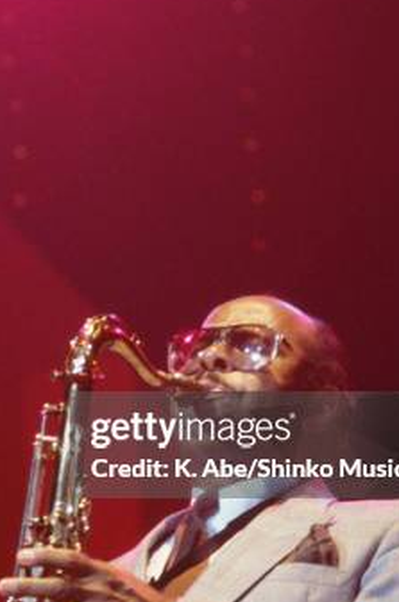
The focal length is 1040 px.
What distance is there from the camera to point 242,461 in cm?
298

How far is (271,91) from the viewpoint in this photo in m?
3.92

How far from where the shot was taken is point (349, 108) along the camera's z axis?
150 inches

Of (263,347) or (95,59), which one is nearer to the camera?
(263,347)

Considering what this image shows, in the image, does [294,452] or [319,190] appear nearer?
[294,452]

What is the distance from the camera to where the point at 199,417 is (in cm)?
303

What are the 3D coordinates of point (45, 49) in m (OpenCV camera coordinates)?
(-0.63, -1.04, 4.21)

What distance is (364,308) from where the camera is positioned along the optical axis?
11.8 ft

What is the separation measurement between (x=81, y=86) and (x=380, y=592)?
8.08 ft

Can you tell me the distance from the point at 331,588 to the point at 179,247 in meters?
1.69

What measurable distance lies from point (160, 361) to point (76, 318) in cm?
42

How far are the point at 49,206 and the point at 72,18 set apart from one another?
808 mm

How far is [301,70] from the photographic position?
390 centimetres

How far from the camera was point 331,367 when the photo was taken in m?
3.19

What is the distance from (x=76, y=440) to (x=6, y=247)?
127 centimetres

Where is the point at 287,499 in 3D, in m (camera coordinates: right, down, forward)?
(0.24, 0.54, 2.85)

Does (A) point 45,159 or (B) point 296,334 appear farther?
(A) point 45,159

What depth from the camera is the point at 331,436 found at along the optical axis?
10.4 ft

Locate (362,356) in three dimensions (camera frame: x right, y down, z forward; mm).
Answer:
(552, 187, 3552)

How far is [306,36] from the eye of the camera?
3916mm

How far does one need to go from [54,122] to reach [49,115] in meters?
0.04
